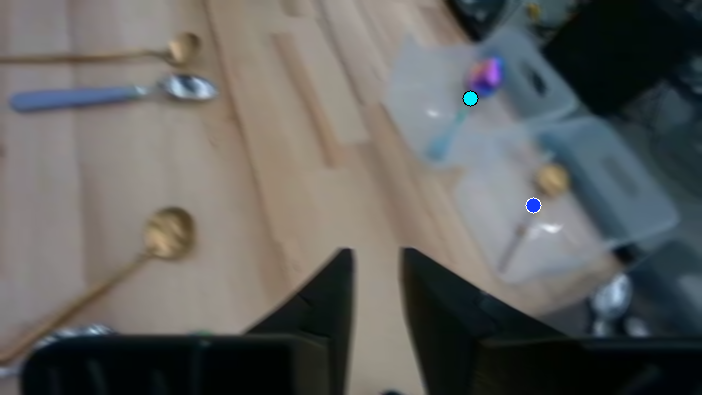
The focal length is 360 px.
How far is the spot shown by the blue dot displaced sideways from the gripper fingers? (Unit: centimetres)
Measured left/right from the fingertips, the spot shown by the blue dot sits 20.9 centimeters right.

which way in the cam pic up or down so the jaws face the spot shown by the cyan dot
As shown by the wrist cam, the gripper reaches the spot shown by the cyan dot in aim by moving up.

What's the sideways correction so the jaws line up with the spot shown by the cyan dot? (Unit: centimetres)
The lateral shift required before the jaws line up with the spot shown by the cyan dot is 15.3 centimeters right.

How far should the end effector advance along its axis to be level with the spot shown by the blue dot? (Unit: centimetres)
The forward offset of the spot shown by the blue dot from the gripper's fingertips along the gripper's pointing direction is 29.8 centimeters.

